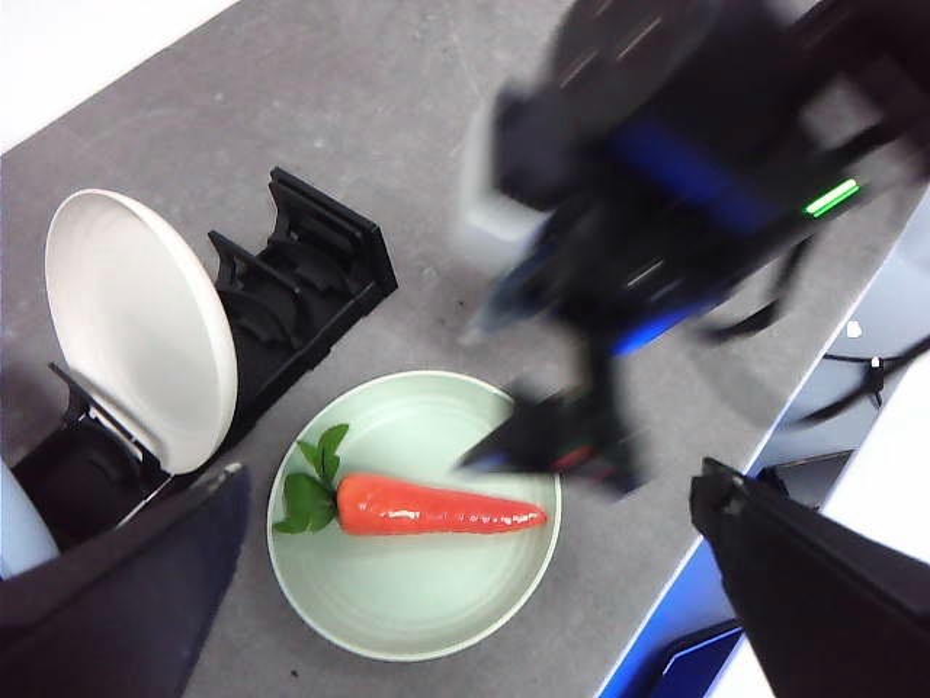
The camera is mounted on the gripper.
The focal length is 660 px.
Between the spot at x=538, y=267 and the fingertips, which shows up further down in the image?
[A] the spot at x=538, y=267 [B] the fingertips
B
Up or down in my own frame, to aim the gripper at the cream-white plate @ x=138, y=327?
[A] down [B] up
A
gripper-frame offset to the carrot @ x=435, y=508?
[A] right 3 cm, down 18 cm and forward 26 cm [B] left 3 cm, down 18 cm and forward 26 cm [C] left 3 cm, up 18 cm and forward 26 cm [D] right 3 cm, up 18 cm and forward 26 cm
B
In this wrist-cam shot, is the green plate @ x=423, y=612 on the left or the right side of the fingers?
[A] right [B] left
B
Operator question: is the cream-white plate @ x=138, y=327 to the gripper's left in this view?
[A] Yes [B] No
A
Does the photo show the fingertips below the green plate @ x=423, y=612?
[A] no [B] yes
A
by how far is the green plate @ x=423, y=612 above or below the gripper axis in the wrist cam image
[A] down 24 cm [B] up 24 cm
A
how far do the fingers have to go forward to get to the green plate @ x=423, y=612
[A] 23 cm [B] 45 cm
A
